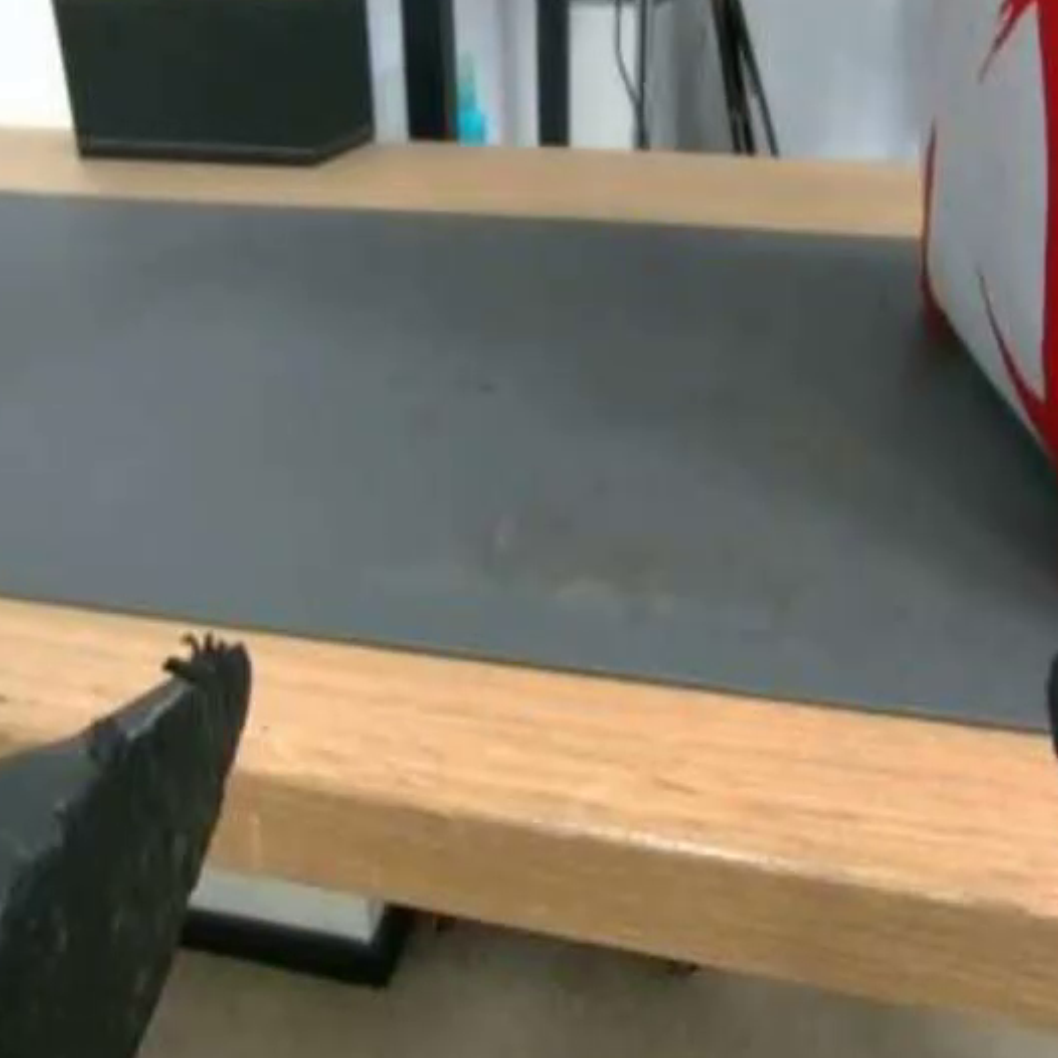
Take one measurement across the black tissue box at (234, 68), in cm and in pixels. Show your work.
Real size ~ 22.9 cm
Edge pixels: (65, 68), (369, 68)
Apparent size = 369 - 65 = 304 px
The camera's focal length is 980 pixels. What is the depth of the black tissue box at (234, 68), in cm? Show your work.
Depth = focal length * real size / apparent size = 980 * 22.9 / 304 = 73.8 cm
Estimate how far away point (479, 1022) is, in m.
1.192
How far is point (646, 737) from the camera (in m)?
0.239
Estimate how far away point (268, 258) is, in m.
0.535
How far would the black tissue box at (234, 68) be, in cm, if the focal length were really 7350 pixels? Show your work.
Depth = focal length * real size / apparent size = 7350 * 22.9 / 304 = 553.7 cm
